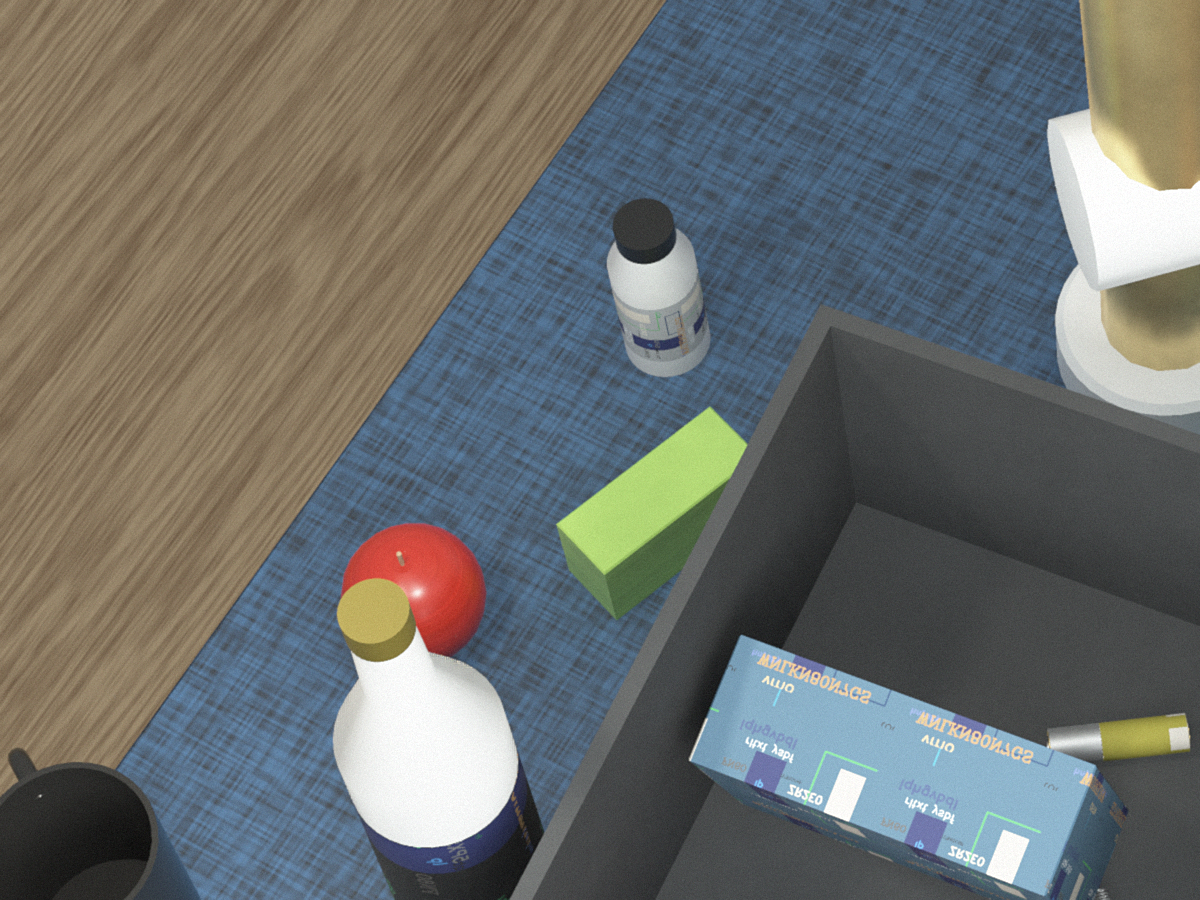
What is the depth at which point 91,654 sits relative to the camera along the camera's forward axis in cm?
301.0

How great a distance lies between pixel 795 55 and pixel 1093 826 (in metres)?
0.515

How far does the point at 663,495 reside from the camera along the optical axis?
1937mm

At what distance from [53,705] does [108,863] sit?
108.0 centimetres

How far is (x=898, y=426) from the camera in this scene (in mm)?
1885

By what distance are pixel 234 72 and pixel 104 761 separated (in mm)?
620

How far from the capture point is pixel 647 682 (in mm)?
1756

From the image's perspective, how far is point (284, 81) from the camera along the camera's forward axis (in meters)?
3.253

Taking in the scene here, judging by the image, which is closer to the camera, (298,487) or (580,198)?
(580,198)

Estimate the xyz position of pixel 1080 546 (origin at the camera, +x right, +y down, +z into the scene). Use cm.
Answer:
(22.8, 4.6, 190.4)

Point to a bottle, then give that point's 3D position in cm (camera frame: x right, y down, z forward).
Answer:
(429,760), at (-7.2, 13.2, 170.0)

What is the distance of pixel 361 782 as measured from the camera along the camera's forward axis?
5.640 feet

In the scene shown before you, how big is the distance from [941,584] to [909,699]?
17.4cm

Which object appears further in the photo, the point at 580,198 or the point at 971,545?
the point at 580,198

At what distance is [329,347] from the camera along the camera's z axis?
312.0cm

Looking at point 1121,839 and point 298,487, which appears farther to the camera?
point 298,487

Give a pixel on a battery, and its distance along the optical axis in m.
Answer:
(1122, 738), 1.874 m

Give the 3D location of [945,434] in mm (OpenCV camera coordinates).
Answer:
(161, -7, 1870)

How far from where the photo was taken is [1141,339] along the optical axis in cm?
193.4
